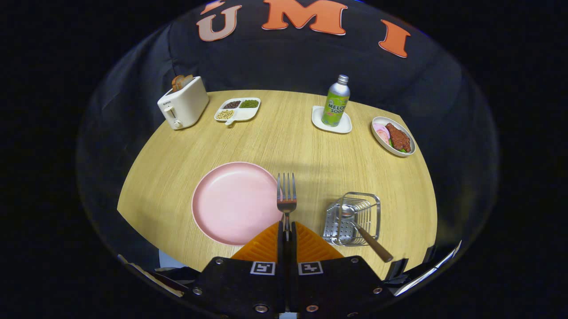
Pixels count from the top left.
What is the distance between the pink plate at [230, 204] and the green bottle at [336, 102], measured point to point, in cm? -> 39.1 centimetres
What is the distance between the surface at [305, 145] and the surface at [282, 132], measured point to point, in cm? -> 8.6 centimetres
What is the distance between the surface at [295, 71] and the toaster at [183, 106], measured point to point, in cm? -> 51.1 centimetres
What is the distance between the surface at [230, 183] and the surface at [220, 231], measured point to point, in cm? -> 12.7 centimetres
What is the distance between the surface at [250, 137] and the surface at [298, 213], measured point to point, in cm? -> 27.0 centimetres
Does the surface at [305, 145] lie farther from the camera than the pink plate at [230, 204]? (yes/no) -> yes
